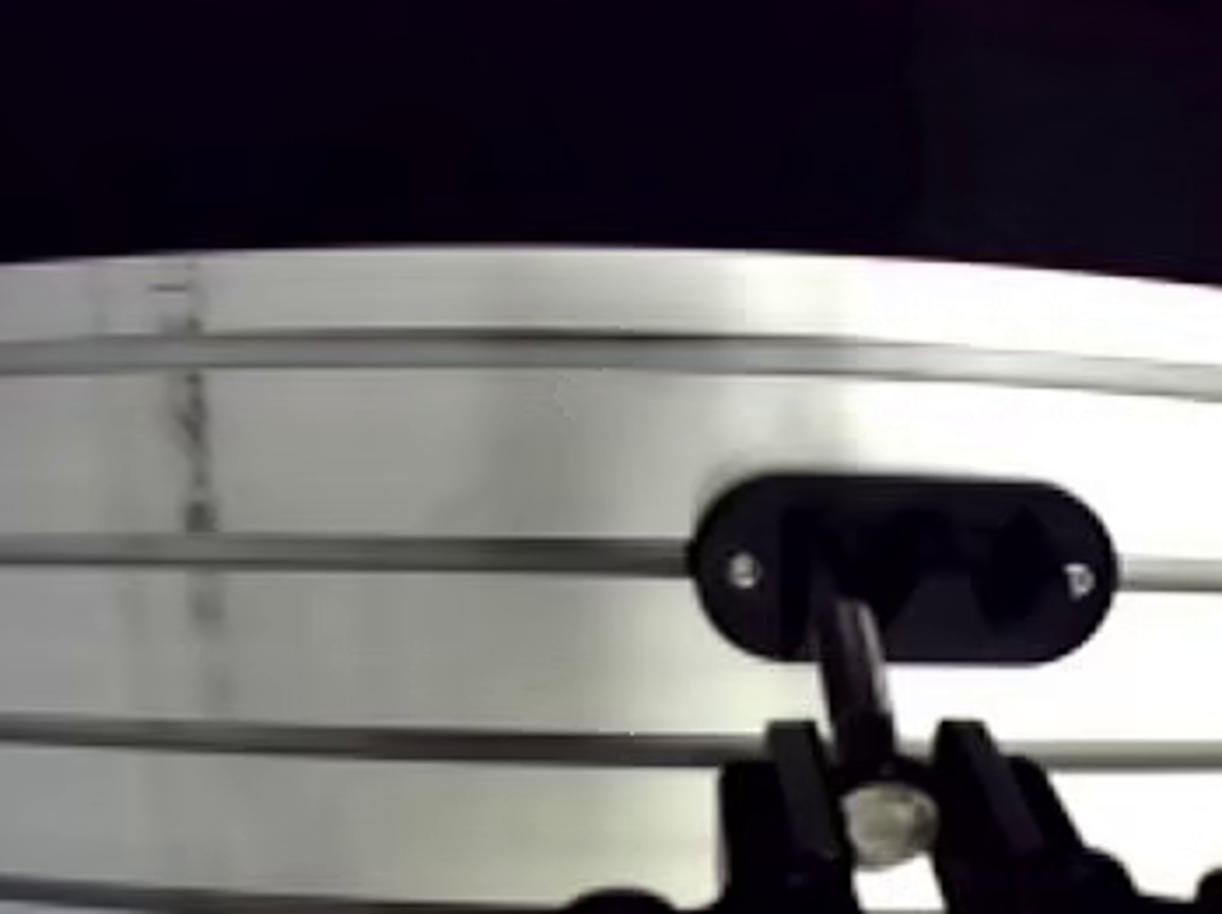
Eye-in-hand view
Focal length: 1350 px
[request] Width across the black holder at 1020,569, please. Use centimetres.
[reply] approx. 4.3 centimetres
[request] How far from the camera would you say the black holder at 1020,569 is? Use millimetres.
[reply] approx. 310 millimetres
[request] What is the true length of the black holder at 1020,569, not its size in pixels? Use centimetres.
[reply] approx. 10.5 centimetres
